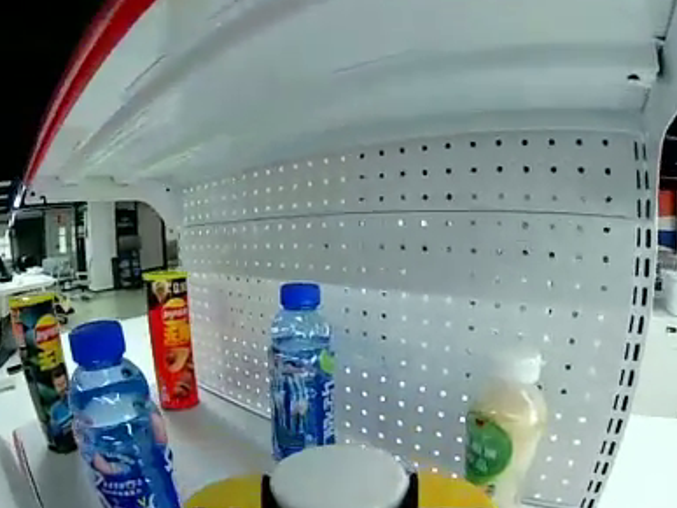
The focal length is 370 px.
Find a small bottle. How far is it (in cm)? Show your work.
Position in the image: (301, 365)
Endpoints: (272, 371), (333, 370)
Span in the image = √((333 − 272)² + (371 − 370)²) = 61 px
Physical span ≈ 6.1 cm
Distance from the camera = focal length × physical span / span in the image = 370 × 6.1 / 61 = 37.0 cm
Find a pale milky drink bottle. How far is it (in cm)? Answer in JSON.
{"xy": [340, 493], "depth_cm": 8.5}
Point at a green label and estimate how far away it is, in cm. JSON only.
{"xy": [488, 444], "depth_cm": 23.6}
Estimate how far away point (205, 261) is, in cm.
57.8
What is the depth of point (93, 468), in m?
0.185
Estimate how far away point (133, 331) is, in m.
1.545
